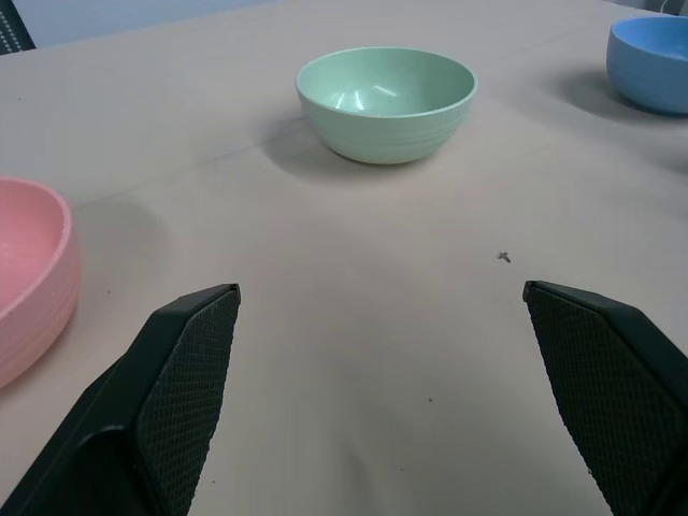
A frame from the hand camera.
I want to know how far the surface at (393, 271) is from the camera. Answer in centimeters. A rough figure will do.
around 24 centimeters
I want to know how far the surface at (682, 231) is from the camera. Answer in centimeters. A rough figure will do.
around 26 centimeters
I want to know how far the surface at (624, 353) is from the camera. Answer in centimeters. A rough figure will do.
around 7 centimeters
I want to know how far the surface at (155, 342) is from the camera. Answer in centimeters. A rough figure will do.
around 7 centimeters
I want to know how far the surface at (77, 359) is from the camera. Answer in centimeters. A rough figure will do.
around 20 centimeters
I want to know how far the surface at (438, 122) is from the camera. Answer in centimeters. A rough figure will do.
around 28 centimeters
